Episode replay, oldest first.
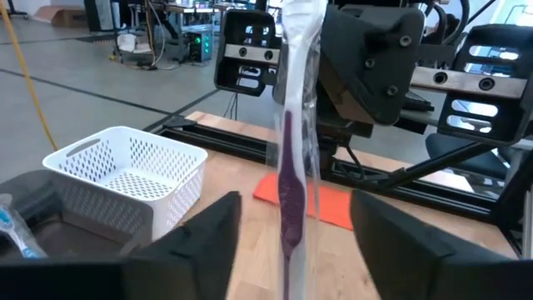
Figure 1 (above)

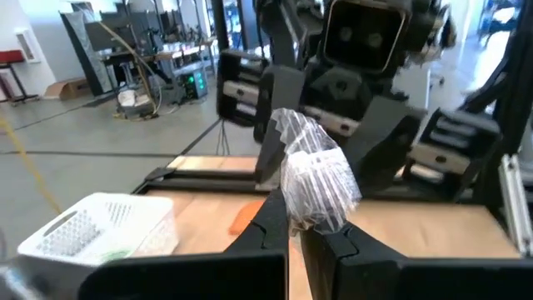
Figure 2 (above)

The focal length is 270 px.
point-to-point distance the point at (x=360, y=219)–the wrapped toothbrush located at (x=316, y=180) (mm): 462
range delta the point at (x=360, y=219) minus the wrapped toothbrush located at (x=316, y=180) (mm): 419
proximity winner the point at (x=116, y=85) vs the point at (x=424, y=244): point at (x=424, y=244)
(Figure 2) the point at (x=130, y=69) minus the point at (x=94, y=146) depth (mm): 1122
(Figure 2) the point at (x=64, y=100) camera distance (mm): 5711
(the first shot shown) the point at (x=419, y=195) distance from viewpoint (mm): 533
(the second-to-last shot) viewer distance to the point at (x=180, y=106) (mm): 2969
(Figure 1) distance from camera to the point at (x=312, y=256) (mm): 392
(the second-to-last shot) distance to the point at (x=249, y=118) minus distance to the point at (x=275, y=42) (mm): 2673
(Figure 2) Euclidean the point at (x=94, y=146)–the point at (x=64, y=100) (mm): 3328
